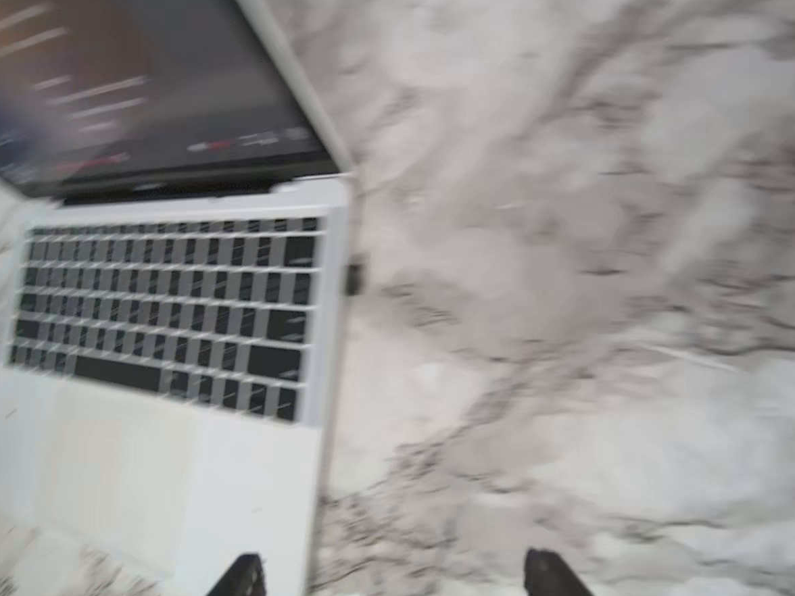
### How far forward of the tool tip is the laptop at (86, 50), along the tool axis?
About 17.0 cm along the axis.

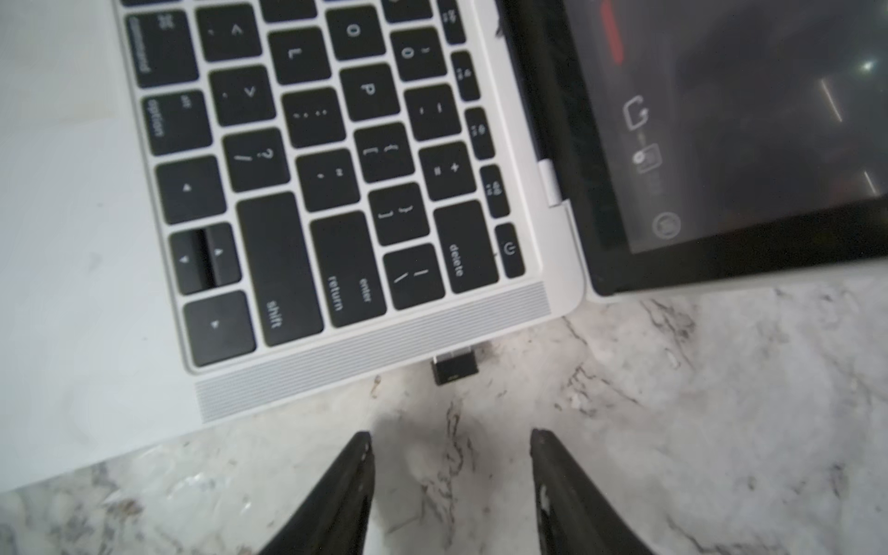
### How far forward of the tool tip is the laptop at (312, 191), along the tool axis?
About 3.2 cm along the axis.

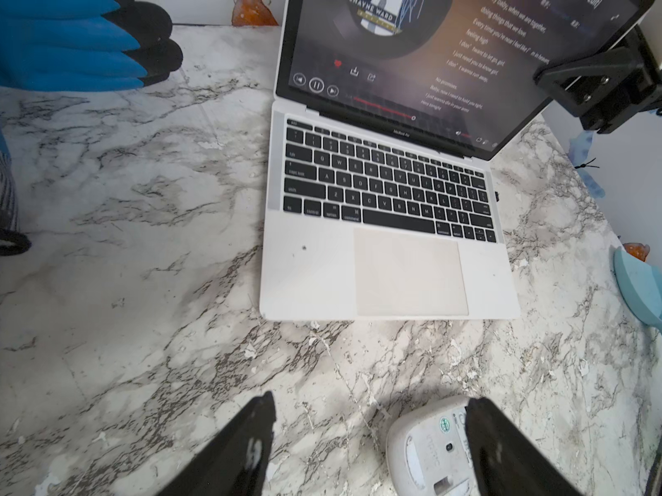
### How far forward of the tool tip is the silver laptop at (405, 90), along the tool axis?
About 27.0 cm along the axis.

